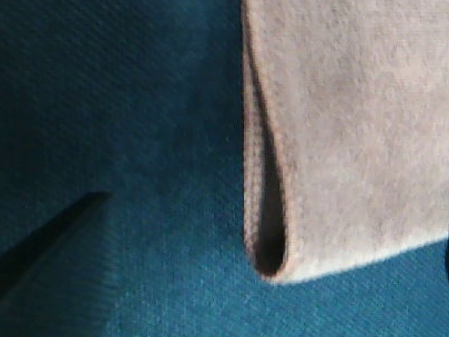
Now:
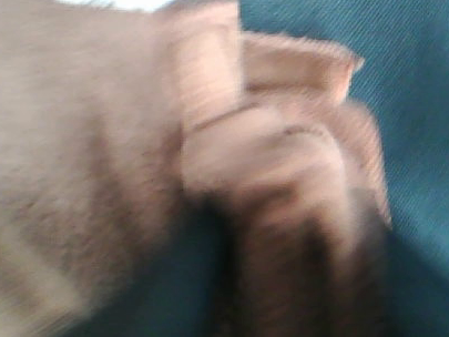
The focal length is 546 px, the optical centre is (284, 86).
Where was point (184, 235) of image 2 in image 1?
on the gripper
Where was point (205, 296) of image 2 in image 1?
on the gripper
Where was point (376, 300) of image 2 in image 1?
on the gripper
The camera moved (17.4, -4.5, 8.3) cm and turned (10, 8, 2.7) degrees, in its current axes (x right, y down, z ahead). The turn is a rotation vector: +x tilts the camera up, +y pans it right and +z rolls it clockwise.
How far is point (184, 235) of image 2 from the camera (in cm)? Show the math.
Same point in image 1: it moves with the camera, so can't triangulate
Depth ≈ 9.7 cm
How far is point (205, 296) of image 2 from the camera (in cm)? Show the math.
Same point in image 1: it moves with the camera, so can't triangulate
Depth ≈ 8.0 cm
